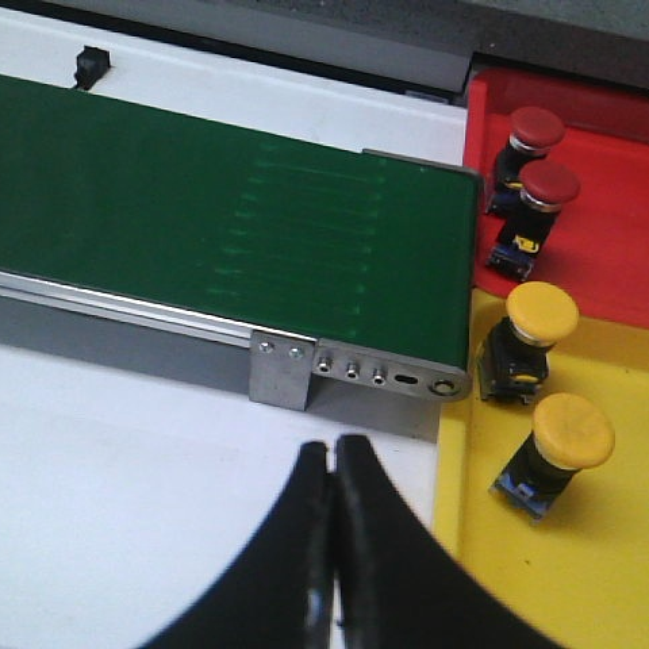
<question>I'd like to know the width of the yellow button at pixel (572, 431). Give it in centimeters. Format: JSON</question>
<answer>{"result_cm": 3.7}</answer>
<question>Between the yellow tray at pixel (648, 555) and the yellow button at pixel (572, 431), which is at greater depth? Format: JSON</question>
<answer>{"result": "yellow tray"}</answer>
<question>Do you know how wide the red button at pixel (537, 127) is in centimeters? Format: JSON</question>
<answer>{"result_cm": 3.5}</answer>
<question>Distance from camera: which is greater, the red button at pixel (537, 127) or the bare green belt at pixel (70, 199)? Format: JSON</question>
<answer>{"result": "red button"}</answer>
